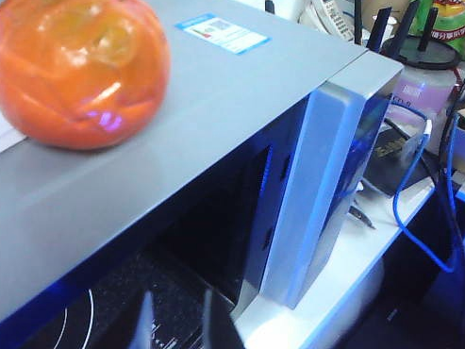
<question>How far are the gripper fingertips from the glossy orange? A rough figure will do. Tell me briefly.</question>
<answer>My estimate: 10 centimeters.</answer>
